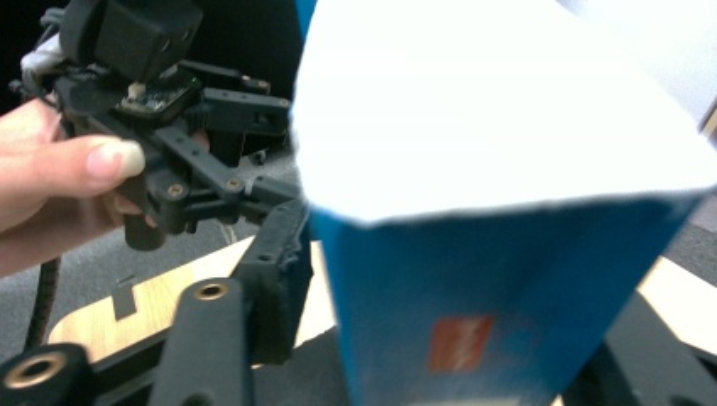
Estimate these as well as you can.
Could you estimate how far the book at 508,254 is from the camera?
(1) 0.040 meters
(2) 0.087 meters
1
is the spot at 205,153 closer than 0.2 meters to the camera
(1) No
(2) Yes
2
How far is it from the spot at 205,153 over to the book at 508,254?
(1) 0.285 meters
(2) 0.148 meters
2
